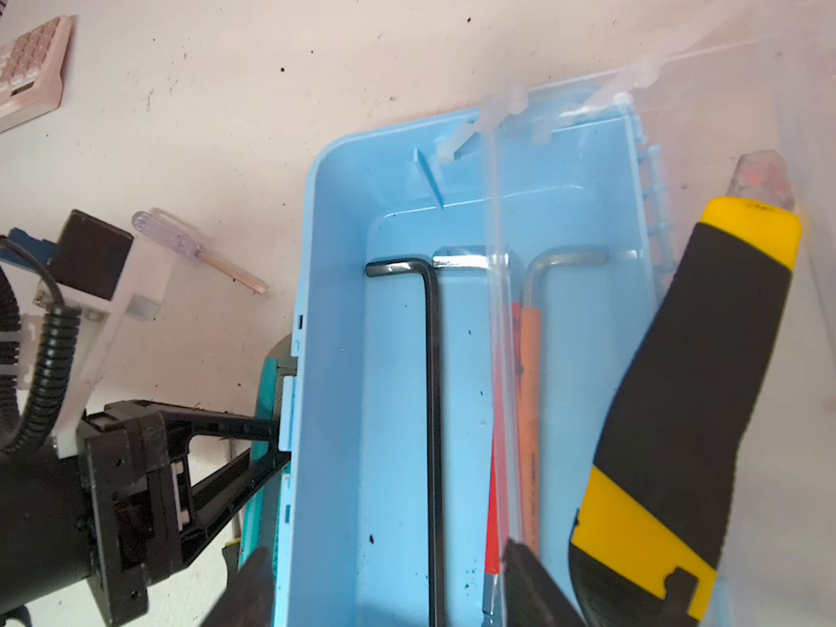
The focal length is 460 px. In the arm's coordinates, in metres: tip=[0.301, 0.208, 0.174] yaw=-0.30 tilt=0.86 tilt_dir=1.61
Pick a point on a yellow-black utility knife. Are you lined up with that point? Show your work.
Yellow-black utility knife: at (652, 516)
Spot straight below the gripper: (487, 513)
Error right in the image ≈ 0.062 m
Error up in the image ≈ 0.006 m
Image right, in the arm's axes = (cos(yaw), sin(yaw)) = (cos(-0.30), sin(-0.30)) = (0.955, -0.296)
Image up, in the arm's axes = (-sin(yaw), cos(yaw)) = (0.296, 0.955)
Move = error right × image right + error up × image up = 0.062 × (0.955, -0.296) + 0.006 × (0.296, 0.955) = (0.061, -0.013) m
Goal = tip + move = (0.301, 0.208) + (0.061, -0.013) = (0.362, 0.195) m
Length of the move = √(0.061² + (-0.013)²) = 0.062 m
Lined up (within 0.02 m)? 0.062 ≥ 0.02, so no
